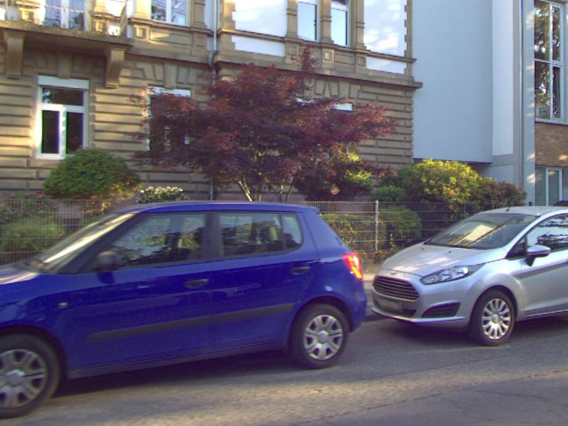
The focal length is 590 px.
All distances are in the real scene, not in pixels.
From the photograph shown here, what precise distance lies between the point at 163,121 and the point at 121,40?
4.04 m

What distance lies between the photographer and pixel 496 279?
620 centimetres

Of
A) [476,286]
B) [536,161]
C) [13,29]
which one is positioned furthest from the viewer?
[536,161]

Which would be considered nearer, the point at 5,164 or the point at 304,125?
the point at 304,125

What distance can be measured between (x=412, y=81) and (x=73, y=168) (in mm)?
11441

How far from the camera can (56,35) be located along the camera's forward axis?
14.9 meters

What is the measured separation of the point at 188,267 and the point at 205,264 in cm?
17

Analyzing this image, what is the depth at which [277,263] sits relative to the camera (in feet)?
17.1

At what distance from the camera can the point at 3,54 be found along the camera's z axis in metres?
14.6

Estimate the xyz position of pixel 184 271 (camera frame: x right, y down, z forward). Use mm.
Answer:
(-794, 449, 4897)

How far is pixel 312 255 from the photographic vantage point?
5.38 meters

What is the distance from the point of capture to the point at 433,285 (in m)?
6.09

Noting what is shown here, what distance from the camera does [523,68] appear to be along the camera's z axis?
792 inches

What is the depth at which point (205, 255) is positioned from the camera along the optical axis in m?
4.99

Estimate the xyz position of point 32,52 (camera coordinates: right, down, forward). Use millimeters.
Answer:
(-6266, -3910, 15295)

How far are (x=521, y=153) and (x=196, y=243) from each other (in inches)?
705

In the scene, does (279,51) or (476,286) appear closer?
(476,286)

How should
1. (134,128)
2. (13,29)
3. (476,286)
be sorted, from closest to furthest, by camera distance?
(476,286), (134,128), (13,29)

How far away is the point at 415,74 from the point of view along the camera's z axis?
1996cm

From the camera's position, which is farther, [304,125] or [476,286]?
[304,125]

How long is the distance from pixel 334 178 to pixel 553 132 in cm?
1136

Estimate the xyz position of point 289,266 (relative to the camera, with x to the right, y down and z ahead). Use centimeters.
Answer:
(6, 45, 523)

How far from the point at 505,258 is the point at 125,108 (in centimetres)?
1239
